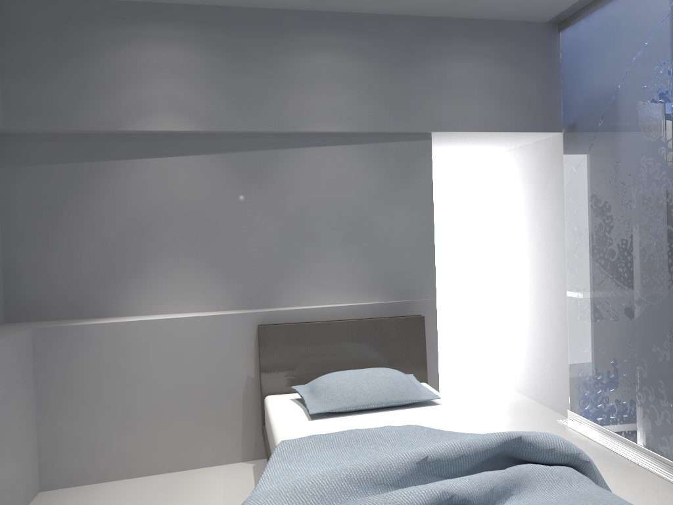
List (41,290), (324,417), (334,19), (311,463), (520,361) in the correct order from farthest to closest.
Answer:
(520,361) > (334,19) > (41,290) > (324,417) > (311,463)

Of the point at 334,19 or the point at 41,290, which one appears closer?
the point at 41,290

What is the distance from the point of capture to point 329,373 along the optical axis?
3.22 meters

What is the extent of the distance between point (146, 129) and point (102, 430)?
68.6 inches

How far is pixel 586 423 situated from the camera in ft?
12.7

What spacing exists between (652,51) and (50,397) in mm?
3769

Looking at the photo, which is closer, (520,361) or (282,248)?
(282,248)

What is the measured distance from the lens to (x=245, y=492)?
3.09 metres

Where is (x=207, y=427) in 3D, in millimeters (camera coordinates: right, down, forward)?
(-763, 1031, 3445)

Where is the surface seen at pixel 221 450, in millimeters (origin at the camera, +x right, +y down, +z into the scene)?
(-683, 1176, 3472)

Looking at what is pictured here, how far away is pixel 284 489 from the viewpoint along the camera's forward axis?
1945 millimetres

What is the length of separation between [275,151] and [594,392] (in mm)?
2564

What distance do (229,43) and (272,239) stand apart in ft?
3.97

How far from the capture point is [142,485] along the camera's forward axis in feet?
10.6

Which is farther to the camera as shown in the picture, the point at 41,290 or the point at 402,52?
the point at 402,52

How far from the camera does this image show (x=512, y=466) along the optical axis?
6.65 feet

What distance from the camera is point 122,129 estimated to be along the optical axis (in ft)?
11.2

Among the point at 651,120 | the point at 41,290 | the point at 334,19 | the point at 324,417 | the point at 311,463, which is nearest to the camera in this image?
the point at 311,463

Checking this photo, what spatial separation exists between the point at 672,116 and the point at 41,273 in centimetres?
358

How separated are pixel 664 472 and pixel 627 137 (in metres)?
1.86

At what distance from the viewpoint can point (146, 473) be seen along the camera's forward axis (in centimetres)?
335

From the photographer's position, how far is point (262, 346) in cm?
345

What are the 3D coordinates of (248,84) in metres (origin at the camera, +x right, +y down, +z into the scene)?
(-0.54, -1.02, 3.55)
